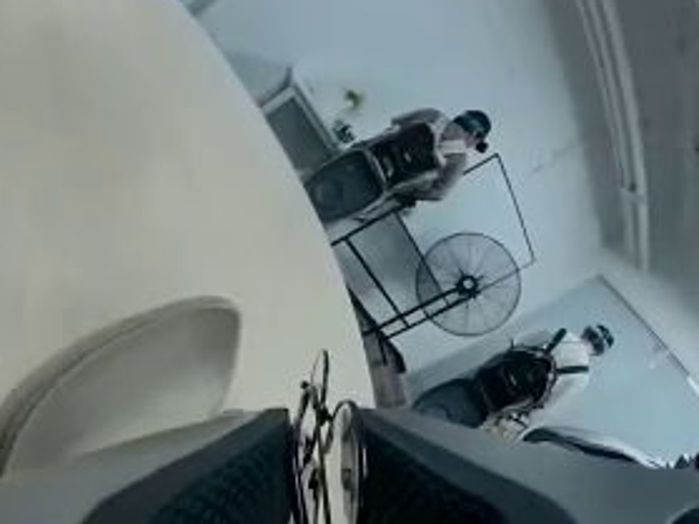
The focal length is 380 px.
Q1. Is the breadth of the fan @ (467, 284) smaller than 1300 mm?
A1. yes

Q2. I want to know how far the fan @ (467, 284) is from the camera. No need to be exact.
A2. 278 cm

